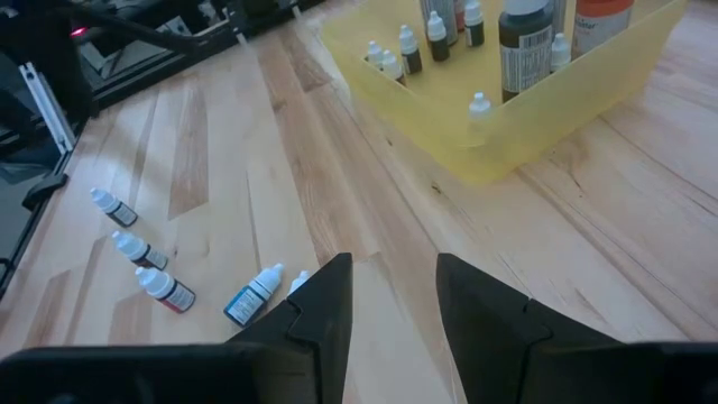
Operator: When the white cap at (434,24) is the comparison point, does the small whitish food coloring bottle at (248,303) sit farther from the camera or closer to it?
Robot: closer
Operator: On screen, must the small whitish food coloring bottle at (248,303) move down or up to reach the yellow bin at (479,149)?
Robot: up
Operator: In the photo, is the small whitish food coloring bottle at (248,303) further right or further left than the white cap at (434,24)?
Robot: left
